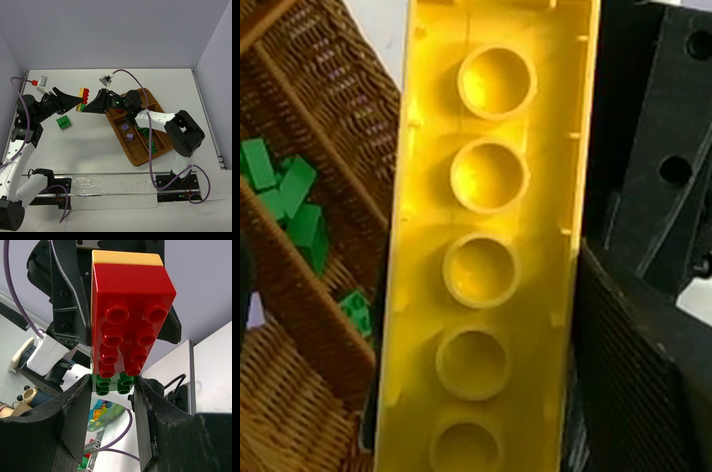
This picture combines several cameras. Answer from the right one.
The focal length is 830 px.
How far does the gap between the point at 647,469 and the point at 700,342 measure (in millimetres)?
16

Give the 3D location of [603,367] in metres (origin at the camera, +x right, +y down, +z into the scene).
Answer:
(0.018, 0.018, 0.120)

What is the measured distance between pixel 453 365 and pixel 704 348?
54 millimetres

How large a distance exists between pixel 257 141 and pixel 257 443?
0.606ft

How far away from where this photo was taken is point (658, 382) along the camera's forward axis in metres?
0.09

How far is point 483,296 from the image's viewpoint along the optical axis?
0.458 ft

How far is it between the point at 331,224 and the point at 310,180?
4.9cm

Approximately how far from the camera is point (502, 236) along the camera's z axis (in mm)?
136

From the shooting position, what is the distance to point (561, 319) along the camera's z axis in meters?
0.14

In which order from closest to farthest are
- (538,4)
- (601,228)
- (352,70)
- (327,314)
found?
(538,4), (601,228), (327,314), (352,70)

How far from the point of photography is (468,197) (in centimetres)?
13.8

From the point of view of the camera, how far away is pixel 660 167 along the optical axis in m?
0.20

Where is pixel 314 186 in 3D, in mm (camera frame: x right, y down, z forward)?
(-112, -35, 566)

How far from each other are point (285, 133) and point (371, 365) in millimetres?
163

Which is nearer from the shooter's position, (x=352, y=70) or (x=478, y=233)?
(x=478, y=233)

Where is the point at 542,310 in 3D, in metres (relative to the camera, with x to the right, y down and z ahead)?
(0.011, 0.012, 0.140)

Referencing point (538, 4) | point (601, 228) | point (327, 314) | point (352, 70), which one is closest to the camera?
point (538, 4)

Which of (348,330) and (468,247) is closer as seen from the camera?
(468,247)

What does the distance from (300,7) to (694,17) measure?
17.26 inches

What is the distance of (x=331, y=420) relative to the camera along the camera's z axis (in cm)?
55.6

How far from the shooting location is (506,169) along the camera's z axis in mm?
137

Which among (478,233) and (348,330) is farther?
(348,330)

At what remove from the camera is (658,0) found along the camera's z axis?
227 mm
